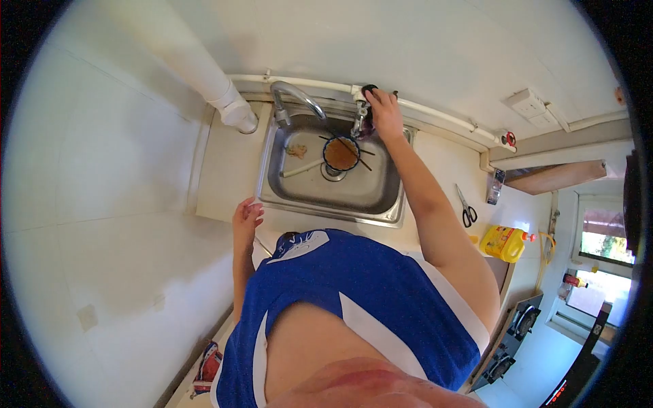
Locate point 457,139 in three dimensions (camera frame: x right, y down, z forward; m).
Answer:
(0.549, -0.257, 0.684)

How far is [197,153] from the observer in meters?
0.68

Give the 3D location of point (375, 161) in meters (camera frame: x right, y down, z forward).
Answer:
(0.226, -0.177, 0.855)

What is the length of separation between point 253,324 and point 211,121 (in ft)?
2.48

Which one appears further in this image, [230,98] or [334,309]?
[230,98]

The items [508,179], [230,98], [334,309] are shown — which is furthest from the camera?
[508,179]

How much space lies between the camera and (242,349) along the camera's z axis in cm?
20.3

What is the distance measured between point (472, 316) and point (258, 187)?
2.287 ft

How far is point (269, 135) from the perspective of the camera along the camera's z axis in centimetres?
70.8

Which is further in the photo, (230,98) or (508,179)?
(508,179)

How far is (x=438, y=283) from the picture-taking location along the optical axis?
194mm

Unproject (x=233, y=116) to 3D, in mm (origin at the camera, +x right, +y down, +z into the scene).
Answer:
(-244, -238, 508)

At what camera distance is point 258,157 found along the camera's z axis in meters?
0.71

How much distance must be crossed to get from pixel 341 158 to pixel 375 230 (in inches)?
12.62

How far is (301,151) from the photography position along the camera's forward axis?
0.87 m

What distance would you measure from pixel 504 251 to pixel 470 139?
1.547 ft

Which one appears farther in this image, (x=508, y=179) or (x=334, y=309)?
(x=508, y=179)

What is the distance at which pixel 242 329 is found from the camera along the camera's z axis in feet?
0.75

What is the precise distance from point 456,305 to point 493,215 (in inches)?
33.75

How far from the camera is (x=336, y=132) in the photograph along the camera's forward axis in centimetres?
80.8

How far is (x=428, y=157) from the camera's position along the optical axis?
706 millimetres

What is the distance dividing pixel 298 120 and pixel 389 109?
1.429 ft

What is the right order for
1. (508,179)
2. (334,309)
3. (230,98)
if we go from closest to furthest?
(334,309)
(230,98)
(508,179)
